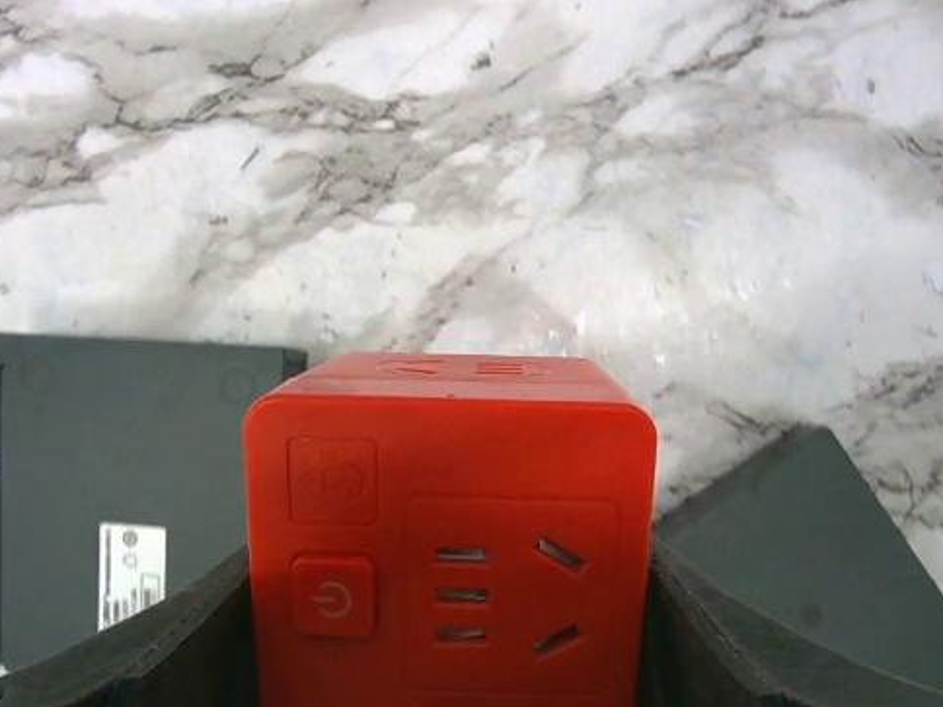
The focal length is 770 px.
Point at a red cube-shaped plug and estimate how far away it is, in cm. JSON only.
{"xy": [449, 507], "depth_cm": 10.6}
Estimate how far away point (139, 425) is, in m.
0.234
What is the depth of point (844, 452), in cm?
22.6
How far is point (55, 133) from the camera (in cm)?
25.4
